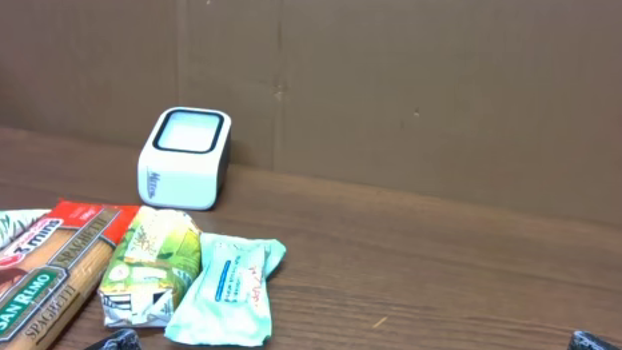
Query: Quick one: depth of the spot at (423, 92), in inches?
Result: 22.6 inches
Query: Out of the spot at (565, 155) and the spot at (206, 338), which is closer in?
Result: the spot at (206, 338)
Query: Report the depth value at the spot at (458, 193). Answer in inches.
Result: 24.3 inches
